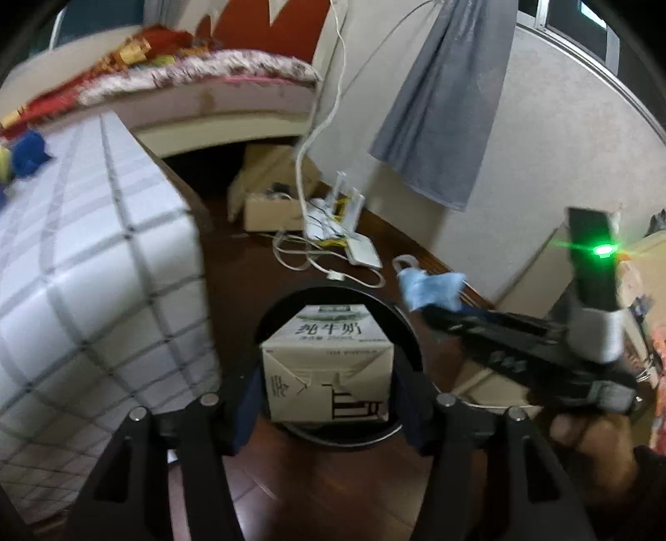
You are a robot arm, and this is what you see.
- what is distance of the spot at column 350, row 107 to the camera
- Roughly 75.8 centimeters.
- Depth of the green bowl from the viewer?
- I can't answer that: there isn't a green bowl in the photo.
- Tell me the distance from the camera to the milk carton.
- Its depth is about 9.1 centimeters.
